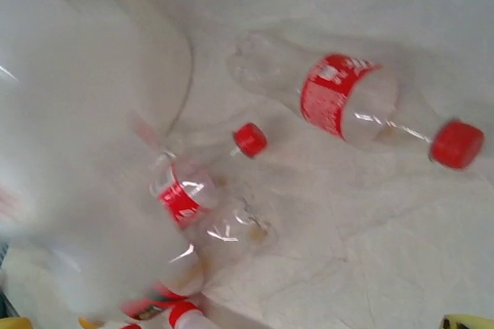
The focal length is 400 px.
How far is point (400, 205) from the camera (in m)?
0.303
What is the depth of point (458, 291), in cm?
26.3
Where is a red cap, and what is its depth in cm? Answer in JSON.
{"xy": [457, 142], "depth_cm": 24.7}
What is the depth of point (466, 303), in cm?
25.8
